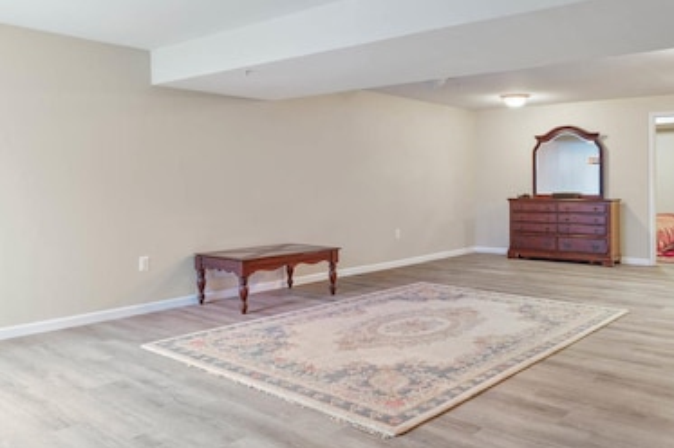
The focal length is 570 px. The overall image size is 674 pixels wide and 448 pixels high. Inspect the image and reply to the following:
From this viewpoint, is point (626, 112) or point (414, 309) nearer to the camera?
point (414, 309)

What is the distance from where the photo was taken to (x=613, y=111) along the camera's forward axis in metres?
7.38

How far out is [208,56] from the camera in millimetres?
4730

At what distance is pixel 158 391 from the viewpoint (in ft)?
10.9

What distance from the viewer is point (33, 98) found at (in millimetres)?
4696

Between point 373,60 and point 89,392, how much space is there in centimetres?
277

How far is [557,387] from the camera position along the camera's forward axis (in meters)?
3.00

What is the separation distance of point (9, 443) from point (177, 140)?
326 cm

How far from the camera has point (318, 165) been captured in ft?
22.1

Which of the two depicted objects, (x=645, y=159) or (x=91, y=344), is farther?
(x=645, y=159)

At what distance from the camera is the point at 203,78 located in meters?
4.94

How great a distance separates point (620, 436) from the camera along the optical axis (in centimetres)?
238

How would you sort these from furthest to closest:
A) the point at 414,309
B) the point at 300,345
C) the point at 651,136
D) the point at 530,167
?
the point at 530,167
the point at 651,136
the point at 414,309
the point at 300,345

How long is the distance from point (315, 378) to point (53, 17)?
3.16m

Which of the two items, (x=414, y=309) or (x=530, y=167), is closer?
(x=414, y=309)

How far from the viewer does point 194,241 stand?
5.67m

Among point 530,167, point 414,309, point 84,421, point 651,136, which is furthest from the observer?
point 530,167

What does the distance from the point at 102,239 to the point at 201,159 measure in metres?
1.16

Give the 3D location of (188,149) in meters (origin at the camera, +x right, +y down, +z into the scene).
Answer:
(-1.36, -0.72, 5.60)

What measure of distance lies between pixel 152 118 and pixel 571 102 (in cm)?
555

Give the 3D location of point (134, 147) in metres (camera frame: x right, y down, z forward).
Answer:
(-1.73, -0.68, 5.23)

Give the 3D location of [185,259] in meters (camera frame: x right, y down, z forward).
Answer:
(-1.39, 0.33, 5.62)

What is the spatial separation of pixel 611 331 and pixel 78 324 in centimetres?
423
